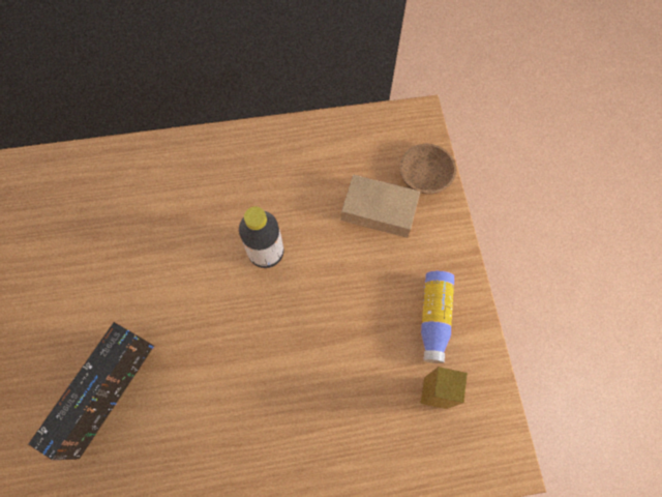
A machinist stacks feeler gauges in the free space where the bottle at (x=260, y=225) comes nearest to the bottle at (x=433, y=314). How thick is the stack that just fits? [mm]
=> 230 mm
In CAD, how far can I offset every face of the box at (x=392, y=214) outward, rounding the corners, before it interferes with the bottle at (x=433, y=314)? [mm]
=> 73 mm
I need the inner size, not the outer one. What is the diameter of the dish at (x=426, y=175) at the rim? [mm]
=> 88 mm
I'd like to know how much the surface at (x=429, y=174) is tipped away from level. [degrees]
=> 0°
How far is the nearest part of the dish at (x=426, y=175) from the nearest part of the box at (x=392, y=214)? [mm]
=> 7 mm
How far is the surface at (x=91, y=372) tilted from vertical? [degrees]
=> 90°
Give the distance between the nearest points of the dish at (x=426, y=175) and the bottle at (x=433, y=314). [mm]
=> 141 mm
